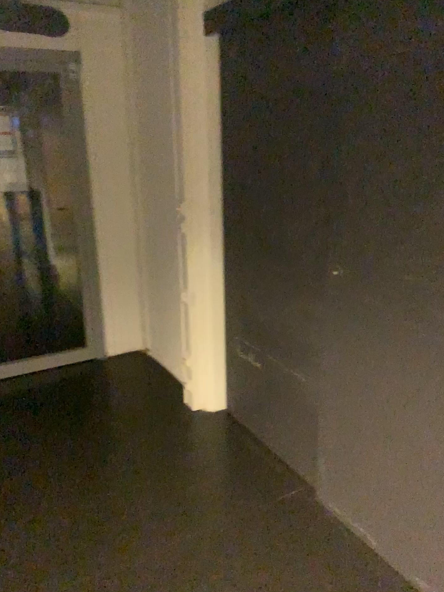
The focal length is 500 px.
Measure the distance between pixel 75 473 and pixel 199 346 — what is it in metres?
0.91

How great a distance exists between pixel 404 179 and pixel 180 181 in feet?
4.62

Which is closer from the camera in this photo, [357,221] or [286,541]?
[357,221]

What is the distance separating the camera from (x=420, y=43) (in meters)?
1.40

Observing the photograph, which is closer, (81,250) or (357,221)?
(357,221)

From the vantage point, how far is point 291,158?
2.04 meters

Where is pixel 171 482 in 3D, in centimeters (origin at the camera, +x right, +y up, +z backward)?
(-23, -87, -235)

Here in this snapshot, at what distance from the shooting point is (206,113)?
2.50 metres

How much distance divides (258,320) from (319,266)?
23.6 inches

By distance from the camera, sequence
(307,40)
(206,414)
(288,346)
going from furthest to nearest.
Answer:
1. (206,414)
2. (288,346)
3. (307,40)

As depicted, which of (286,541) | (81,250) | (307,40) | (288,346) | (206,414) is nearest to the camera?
(307,40)

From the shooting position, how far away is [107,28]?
3.20 meters

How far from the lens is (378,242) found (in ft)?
5.42

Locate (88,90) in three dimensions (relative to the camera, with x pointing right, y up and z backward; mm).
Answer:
(-867, 1343, -3263)

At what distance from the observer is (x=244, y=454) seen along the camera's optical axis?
8.38 ft

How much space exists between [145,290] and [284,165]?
1787 mm

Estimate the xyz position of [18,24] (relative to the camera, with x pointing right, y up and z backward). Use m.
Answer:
(-1.19, 1.59, -2.92)

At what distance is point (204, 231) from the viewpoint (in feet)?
8.72

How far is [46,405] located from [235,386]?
1.18 m

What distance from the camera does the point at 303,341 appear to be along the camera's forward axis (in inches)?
85.1

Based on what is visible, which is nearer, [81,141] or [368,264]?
[368,264]

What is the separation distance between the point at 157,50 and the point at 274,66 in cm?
108

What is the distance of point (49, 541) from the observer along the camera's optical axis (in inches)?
79.5
